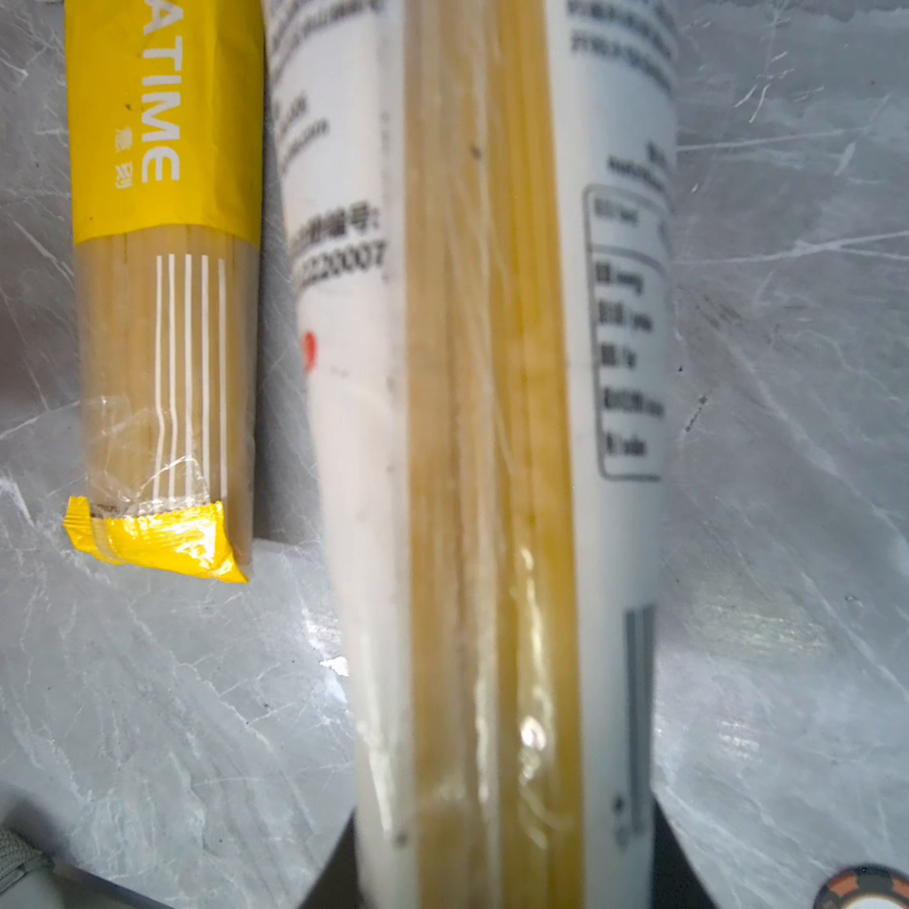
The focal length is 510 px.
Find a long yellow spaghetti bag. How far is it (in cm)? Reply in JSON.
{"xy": [165, 61], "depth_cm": 19.3}
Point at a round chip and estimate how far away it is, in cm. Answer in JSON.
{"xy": [882, 882], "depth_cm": 17.1}
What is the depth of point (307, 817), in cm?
21.7
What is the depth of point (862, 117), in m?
0.173
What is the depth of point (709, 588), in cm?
18.4
